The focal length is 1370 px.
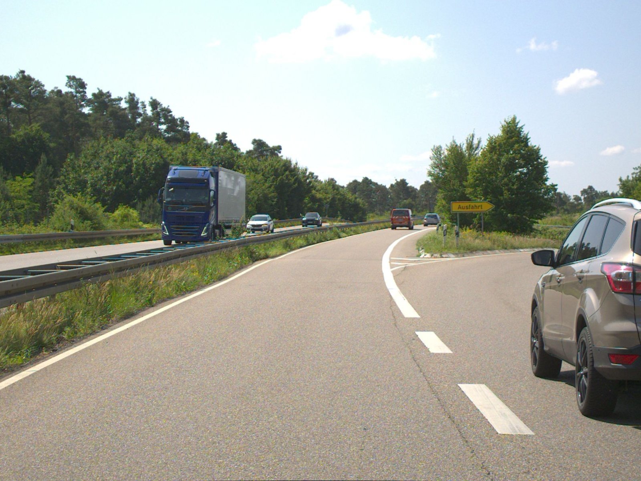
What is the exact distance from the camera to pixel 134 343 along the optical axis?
16.6m

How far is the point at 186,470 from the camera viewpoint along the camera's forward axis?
8.35m

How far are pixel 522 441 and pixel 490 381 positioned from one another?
3.44m

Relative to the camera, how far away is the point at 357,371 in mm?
13796

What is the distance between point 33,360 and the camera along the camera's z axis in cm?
1405

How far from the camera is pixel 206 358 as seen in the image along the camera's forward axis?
585 inches

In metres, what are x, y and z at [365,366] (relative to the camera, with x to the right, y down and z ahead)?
(0.48, 1.31, 14.34)

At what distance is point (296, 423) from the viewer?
1030 centimetres

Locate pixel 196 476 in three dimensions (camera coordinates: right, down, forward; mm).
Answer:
(-744, 1407, 8235)

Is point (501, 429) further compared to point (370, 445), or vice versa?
point (501, 429)

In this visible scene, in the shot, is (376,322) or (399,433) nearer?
(399,433)

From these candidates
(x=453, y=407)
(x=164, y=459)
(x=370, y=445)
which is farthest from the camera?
(x=453, y=407)

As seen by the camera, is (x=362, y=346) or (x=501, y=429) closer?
(x=501, y=429)

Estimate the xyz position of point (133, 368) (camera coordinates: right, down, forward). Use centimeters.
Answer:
(-189, 129, 1386)

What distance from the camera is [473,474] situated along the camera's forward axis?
8.39 m

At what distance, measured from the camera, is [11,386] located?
12.4 metres

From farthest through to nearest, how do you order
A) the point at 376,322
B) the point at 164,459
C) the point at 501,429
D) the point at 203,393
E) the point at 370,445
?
the point at 376,322, the point at 203,393, the point at 501,429, the point at 370,445, the point at 164,459

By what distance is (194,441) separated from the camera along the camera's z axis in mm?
9516

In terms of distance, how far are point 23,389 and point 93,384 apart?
0.68 meters

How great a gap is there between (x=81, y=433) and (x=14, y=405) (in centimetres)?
166

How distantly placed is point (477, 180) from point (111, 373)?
2454 inches

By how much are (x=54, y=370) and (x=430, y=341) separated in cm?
539

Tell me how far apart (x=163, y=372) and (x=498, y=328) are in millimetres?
7306
